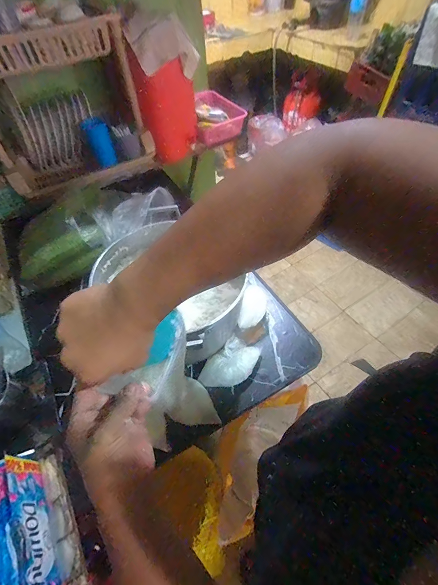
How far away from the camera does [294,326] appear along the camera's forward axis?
706 mm

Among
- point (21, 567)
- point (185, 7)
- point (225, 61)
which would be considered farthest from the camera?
point (225, 61)

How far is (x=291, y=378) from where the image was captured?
2.081ft

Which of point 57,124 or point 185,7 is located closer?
point 57,124

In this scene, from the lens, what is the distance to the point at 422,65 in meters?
1.108

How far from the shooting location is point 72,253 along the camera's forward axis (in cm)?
80.1

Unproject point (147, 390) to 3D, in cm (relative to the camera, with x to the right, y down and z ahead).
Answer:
(-7.3, 10.0, 30.3)

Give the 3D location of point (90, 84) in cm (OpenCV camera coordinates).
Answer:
(-38.2, -61.8, 88.5)

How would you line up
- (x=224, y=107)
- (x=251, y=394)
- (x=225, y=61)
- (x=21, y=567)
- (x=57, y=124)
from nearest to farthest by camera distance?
1. (x=21, y=567)
2. (x=251, y=394)
3. (x=57, y=124)
4. (x=224, y=107)
5. (x=225, y=61)

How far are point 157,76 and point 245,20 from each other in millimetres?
1636

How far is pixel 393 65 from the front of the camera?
1186mm

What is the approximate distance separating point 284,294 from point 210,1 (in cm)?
197.6

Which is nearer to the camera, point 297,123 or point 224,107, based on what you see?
point 224,107

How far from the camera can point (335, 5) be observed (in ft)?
4.875

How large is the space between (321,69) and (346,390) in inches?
69.65

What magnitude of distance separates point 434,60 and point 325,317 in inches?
41.95

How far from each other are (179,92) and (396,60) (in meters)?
0.906

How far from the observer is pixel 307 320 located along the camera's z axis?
4.924 ft

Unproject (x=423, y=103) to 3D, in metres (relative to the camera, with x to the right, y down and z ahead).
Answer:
(0.843, -0.781, 1.230)

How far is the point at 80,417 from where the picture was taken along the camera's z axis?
0.942ft

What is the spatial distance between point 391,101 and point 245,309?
4.097 ft

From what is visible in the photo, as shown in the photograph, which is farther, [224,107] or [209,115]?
[224,107]

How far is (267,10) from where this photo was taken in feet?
6.452
